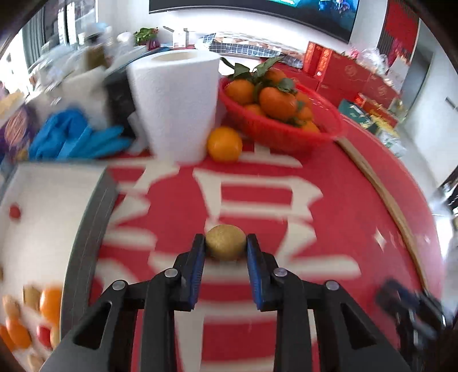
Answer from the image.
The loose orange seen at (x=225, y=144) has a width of 3.4 centimeters.
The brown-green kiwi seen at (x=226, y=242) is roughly 2.6 centimeters across.
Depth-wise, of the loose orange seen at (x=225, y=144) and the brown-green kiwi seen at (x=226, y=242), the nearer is the brown-green kiwi.
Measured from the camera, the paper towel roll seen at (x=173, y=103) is 12.1 centimeters away.
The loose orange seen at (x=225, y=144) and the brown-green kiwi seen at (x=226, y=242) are 9.3 centimeters apart.
